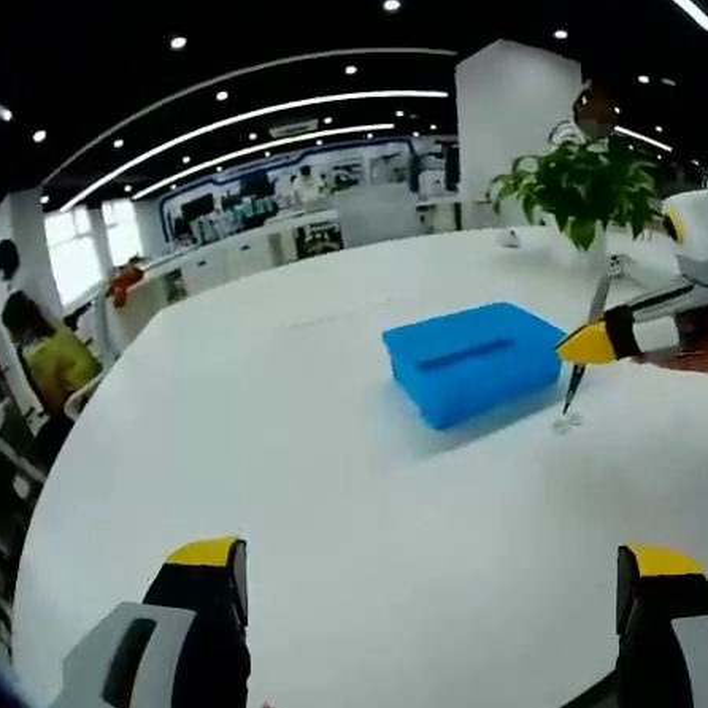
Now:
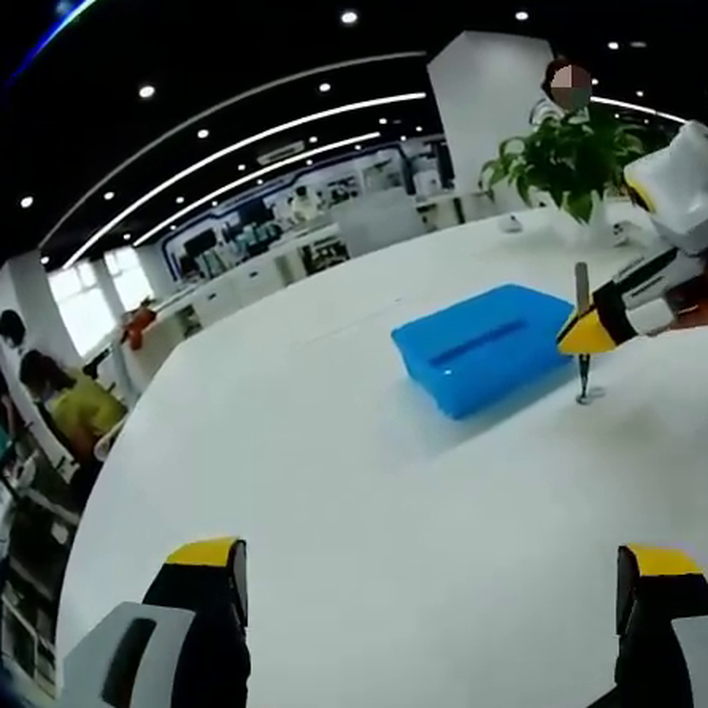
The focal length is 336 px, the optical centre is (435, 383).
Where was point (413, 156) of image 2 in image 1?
[422, 153]
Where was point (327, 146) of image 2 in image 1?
[340, 130]
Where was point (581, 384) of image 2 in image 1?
[563, 409]
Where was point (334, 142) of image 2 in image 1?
[347, 126]
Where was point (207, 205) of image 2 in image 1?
[211, 169]
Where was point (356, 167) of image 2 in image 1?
[364, 155]
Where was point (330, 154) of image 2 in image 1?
[341, 138]
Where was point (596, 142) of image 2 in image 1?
[610, 173]
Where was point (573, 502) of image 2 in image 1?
[544, 524]
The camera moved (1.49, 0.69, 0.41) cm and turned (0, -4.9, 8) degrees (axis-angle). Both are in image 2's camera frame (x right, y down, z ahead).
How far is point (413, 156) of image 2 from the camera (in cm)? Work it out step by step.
Same point in image 1: (422, 153)
Lens distortion: too large to triangulate
Depth ≈ 443.7 cm
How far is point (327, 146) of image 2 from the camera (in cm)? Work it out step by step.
Same point in image 1: (340, 130)
Lens distortion: too large to triangulate
Depth ≈ 402.3 cm
